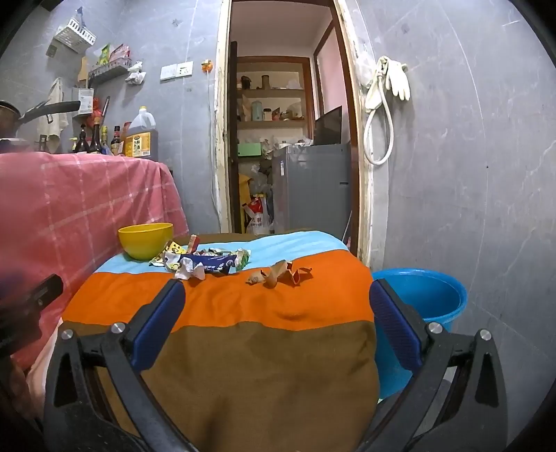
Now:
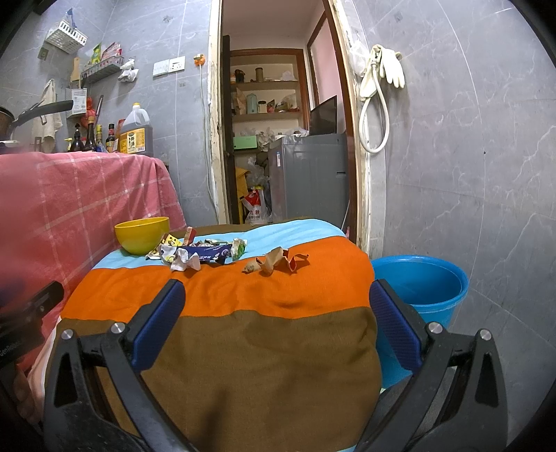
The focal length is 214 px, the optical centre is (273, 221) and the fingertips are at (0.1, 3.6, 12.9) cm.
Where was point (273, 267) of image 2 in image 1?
[277, 279]
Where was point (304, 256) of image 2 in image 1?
[308, 269]
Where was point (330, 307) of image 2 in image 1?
[332, 320]
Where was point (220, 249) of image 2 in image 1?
[224, 259]
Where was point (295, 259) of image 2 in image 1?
[299, 272]
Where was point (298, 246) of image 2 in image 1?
[301, 258]
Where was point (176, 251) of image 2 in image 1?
[181, 259]
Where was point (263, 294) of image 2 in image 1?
[267, 306]
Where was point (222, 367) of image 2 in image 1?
[227, 377]
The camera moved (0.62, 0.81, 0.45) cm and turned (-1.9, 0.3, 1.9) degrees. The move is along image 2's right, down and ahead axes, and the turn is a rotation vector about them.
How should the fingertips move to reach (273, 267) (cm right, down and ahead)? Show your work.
In image 1: (277, 279)
Lens distortion: small
Without the rotation = (277, 279) rotated by (1.9, -0.3, -1.9) degrees = (278, 271)
Disparity in x = 278 - 273 = 5 px, too small to triangulate
Depth ≈ 28.6 cm
Right of the camera ≈ 0.0 cm
Down from the camera ≈ 6.3 cm
Offset = (right, down, depth) - fingertips = (0.0, 6.3, 28.6) - (0.1, 3.6, 12.9) = (-0.1, 2.7, 15.7) cm
Between the fingers? no
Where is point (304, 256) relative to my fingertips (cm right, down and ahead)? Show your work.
In image 1: (308, 269)
Lens distortion: small
Without the rotation = (308, 269) rotated by (1.9, -0.3, -1.9) degrees = (308, 260)
Disparity in x = 308 - 304 = 4 px, too small to triangulate
Depth ≈ 28.2 cm
Right of the camera = (x - centre x) * depth / focal length = (304 - 273) * 28.2 / 214 = 4.1 cm
Down from the camera = (y - centre y) * depth / focal length = (256 - 221) * 28.2 / 214 = 4.6 cm
Offset = (right, down, depth) - fingertips = (4.1, 4.6, 28.2) - (0.1, 3.6, 12.9) = (4.0, 1.0, 15.3) cm
Between the fingers? no
